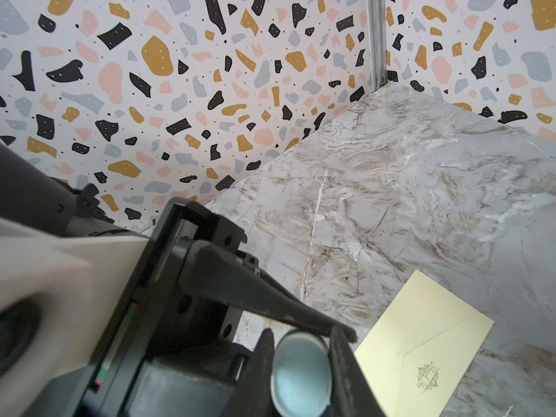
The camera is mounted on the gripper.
What forward distance along the tool axis separates the fingertips from the envelope, in centimeters? Leave out the unit.
16.1
To aim at the small gold emblem, where should the TCP go, across and up or down, in centimeters? Leave out the unit. Positive means right and down.
[16.3, 22.9]
Suppose you drive the end effector forward by 5 centimeters. Would you still come up short of the small gold emblem? Answer yes or no.
Yes.
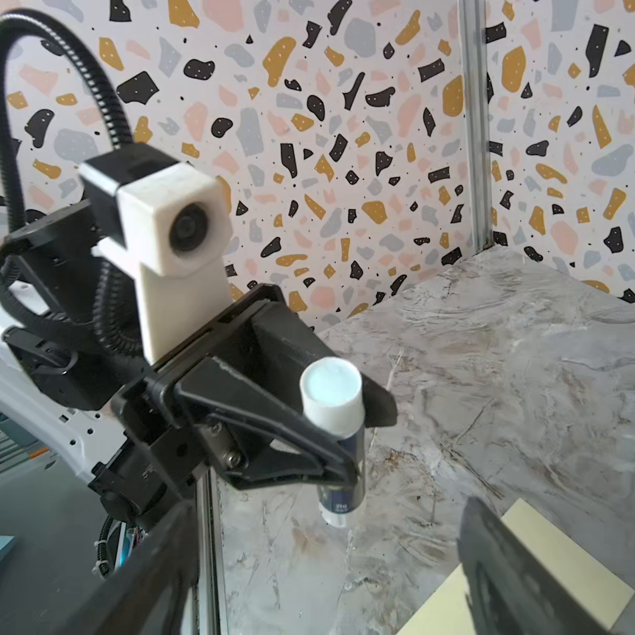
What forward distance along the tool axis separates the fingertips from the upright glue stick at (333, 395), in centimeters? Leave out the unit.
4.1
To aim at the upright glue stick at (333, 395), where should the TCP go, across and up or down, in centimeters? Leave out the unit. Count right and down as positive.
[0.3, -0.5]
